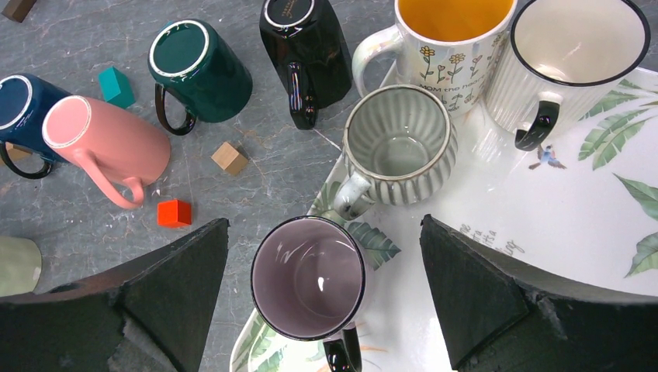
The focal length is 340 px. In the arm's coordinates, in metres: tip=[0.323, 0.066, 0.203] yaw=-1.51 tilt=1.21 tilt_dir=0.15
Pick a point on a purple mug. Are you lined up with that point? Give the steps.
Purple mug: at (311, 270)
Spot straight below the gripper: (354, 251)
Error right in the picture ≈ -0.054 m
Error up in the picture ≈ -0.008 m
Picture right, in the arm's axes = (cos(yaw), sin(yaw)) = (cos(-1.51), sin(-1.51)) = (0.061, -0.998)
Picture up, in the arm's axes = (-sin(yaw), cos(yaw)) = (0.998, 0.061)
Move = error right * picture right + error up * picture up = -0.054 * (0.061, -0.998) + (-0.008) * (0.998, 0.061) = (-0.011, 0.053) m
Target = tip + move = (0.323, 0.066) + (-0.011, 0.053) = (0.312, 0.119) m
Length of the move = sqrt((-0.011)^2 + 0.053^2) = 0.054 m
Lined up (within 0.02 m)? 0.054 >= 0.02, so no
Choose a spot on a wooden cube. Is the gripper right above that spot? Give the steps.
Wooden cube: at (229, 159)
Spot straight below the gripper: (354, 251)
Error right in the picture ≈ -0.144 m
Error up in the picture ≈ 0.111 m
Picture right, in the arm's axes = (cos(yaw), sin(yaw)) = (cos(-1.51), sin(-1.51)) = (0.061, -0.998)
Picture up, in the arm's axes = (-sin(yaw), cos(yaw)) = (0.998, 0.061)
Move = error right * picture right + error up * picture up = -0.144 * (0.061, -0.998) + 0.111 * (0.998, 0.061) = (0.102, 0.150) m
Target = tip + move = (0.323, 0.066) + (0.102, 0.150) = (0.425, 0.216) m
Length of the move = sqrt(0.102^2 + 0.150^2) = 0.181 m
Lined up (within 0.02 m)? 0.181 >= 0.02, so no
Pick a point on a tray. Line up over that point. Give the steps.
Tray: at (567, 217)
Spot straight below the gripper: (354, 251)
Error right in the picture ≈ 0.182 m
Error up in the picture ≈ 0.036 m
Picture right, in the arm's axes = (cos(yaw), sin(yaw)) = (cos(-1.51), sin(-1.51)) = (0.061, -0.998)
Picture up, in the arm's axes = (-sin(yaw), cos(yaw)) = (0.998, 0.061)
Move = error right * picture right + error up * picture up = 0.182 * (0.061, -0.998) + 0.036 * (0.998, 0.061) = (0.047, -0.179) m
Target = tip + move = (0.323, 0.066) + (0.047, -0.179) = (0.370, -0.113) m
Length of the move = sqrt(0.047^2 + (-0.179)^2) = 0.185 m
Lined up before moving (within 0.02 m)? 0.185 >= 0.02, so no
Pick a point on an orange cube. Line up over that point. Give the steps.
Orange cube: at (174, 209)
Spot straight below the gripper: (354, 251)
Error right in the picture ≈ -0.203 m
Error up in the picture ≈ 0.057 m
Picture right, in the arm's axes = (cos(yaw), sin(yaw)) = (cos(-1.51), sin(-1.51)) = (0.061, -0.998)
Picture up, in the arm's axes = (-sin(yaw), cos(yaw)) = (0.998, 0.061)
Move = error right * picture right + error up * picture up = -0.203 * (0.061, -0.998) + 0.057 * (0.998, 0.061) = (0.045, 0.206) m
Target = tip + move = (0.323, 0.066) + (0.045, 0.206) = (0.368, 0.272) m
Length of the move = sqrt(0.045^2 + 0.206^2) = 0.211 m
Lined up before moving (within 0.02 m)? 0.211 >= 0.02, so no
